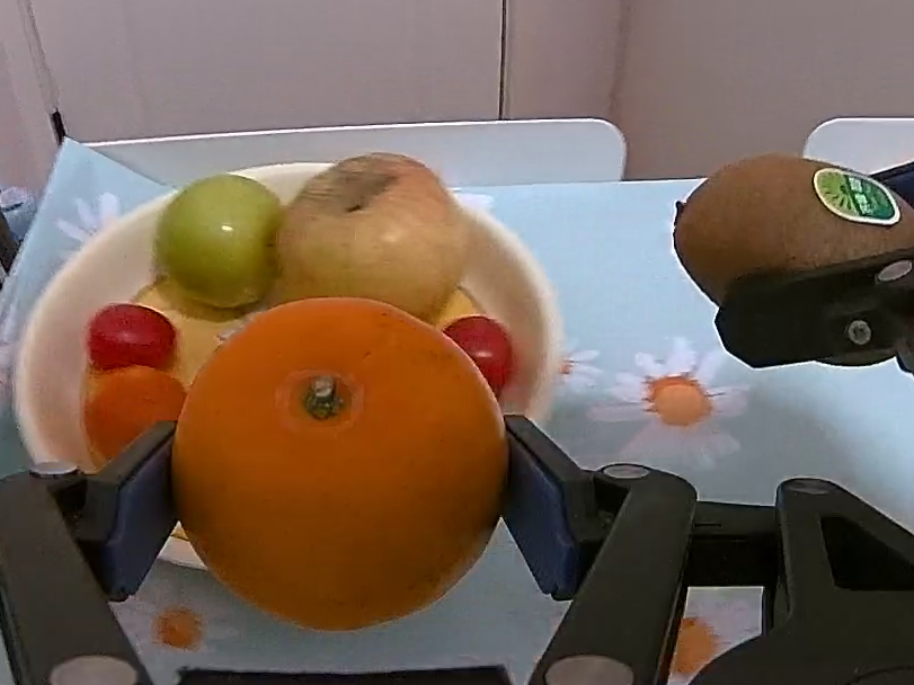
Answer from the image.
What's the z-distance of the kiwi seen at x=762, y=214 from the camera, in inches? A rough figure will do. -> about 6 in
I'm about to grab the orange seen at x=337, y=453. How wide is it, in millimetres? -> about 52 mm
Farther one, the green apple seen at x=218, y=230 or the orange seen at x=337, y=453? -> the green apple
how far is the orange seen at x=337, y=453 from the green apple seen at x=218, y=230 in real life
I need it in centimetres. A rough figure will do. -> about 21 cm
